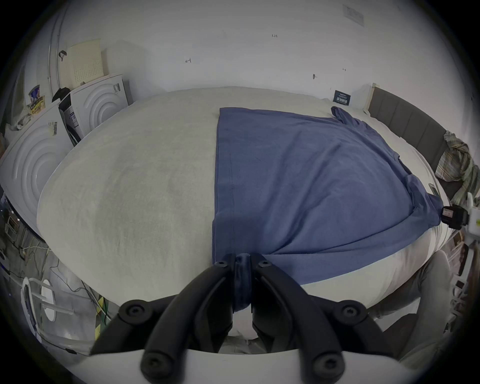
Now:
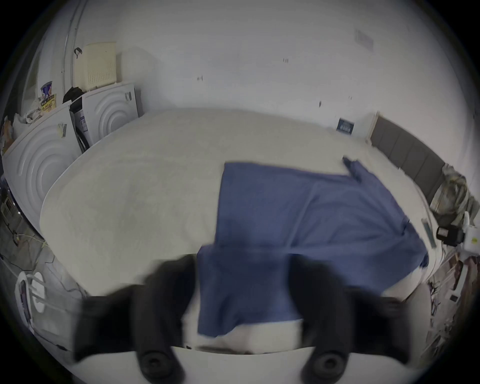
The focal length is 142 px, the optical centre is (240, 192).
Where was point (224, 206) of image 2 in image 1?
[217, 157]
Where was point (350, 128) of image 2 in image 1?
[347, 100]
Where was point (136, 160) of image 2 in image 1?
[125, 136]
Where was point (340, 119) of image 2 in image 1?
[336, 91]
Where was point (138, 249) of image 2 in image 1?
[120, 212]
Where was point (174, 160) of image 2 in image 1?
[164, 128]
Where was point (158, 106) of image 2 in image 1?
[147, 94]
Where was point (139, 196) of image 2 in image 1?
[126, 163]
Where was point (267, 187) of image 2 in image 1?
[264, 139]
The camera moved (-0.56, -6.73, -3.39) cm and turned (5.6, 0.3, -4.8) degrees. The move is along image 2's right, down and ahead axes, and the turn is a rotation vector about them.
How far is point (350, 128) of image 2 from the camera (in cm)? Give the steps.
In image 1: (347, 100)
Lens distortion: too large to triangulate
Depth by eye ≈ 96.7 cm
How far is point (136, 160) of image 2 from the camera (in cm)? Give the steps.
In image 1: (125, 136)
Lens distortion: too large to triangulate
Depth by eye ≈ 37.1 cm
